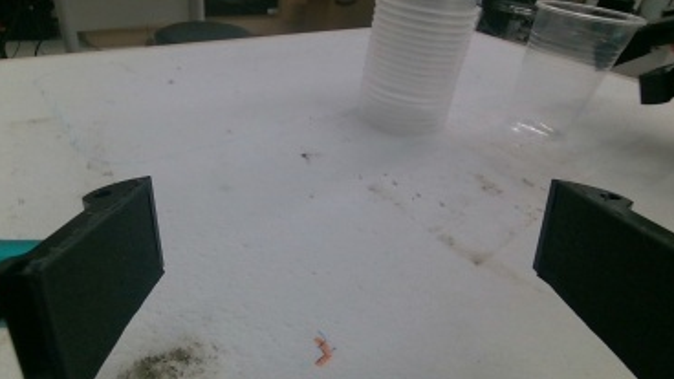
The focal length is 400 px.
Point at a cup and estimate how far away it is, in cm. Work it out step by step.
Pixel: (581, 33)
Edge pixels: (556, 136), (593, 6)
Span in the image = sqrt((593 - 556)**2 + (136 - 6)**2) = 135 px
Real span ~ 10.1 cm
Distance from the camera = focal length * real span / span in the image = 400 * 10.1 / 135 = 29.9 cm
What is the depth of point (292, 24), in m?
2.754
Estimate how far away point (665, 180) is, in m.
0.287
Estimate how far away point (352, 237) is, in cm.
19.7
